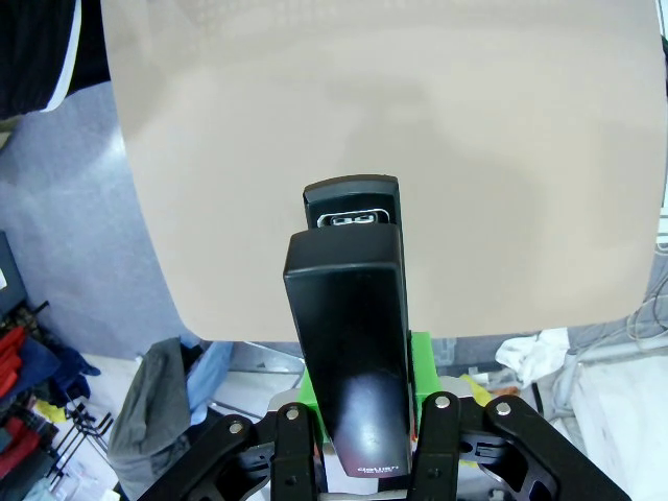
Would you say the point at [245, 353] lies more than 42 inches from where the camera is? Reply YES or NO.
YES
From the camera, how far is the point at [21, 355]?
Approximately 70.3 inches
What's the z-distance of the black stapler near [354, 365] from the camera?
Approximately 3.9 inches
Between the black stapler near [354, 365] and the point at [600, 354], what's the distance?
Approximately 68.3 inches
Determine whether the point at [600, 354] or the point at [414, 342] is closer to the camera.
The point at [414, 342]
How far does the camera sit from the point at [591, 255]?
Approximately 13.5 inches
